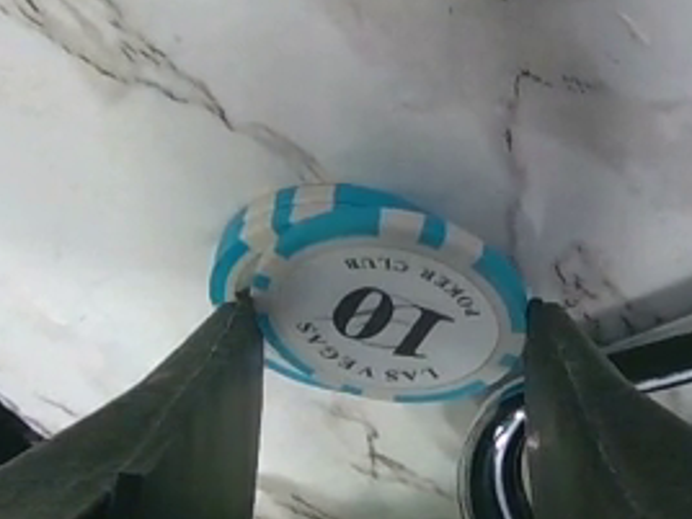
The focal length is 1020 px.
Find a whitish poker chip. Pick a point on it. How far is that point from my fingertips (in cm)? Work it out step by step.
Where the fingertips would meet: at (402, 323), depth ~ 14.9 cm
Whitish poker chip: at (386, 300), depth ~ 14.0 cm
Ahead = object depth - fingertip depth = 14.0 - 14.9 = -0.9 cm
Right of the fingertips ~ -0.2 cm
Down from the fingertips ~ -0.4 cm
Total distance = sqrt(ahead**2 + right**2 + down**2) = sqrt((-0.9)**2 + (-0.2)**2 + (-0.4)**2) = 1.0 cm
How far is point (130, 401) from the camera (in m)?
0.103
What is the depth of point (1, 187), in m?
0.149
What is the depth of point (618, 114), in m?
0.128
